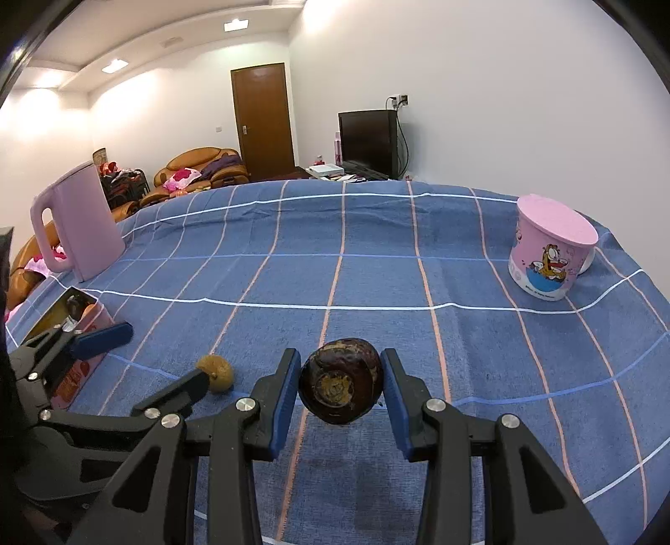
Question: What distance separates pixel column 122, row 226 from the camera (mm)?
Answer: About 420 mm

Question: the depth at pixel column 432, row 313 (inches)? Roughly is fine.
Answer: About 8 in

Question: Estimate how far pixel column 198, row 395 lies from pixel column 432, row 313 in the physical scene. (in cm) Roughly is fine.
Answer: About 18 cm

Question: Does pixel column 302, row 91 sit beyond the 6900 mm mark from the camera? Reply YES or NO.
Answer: NO

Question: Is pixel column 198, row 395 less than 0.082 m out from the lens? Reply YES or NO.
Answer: NO

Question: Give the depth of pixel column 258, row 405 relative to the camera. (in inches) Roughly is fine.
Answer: About 3 in

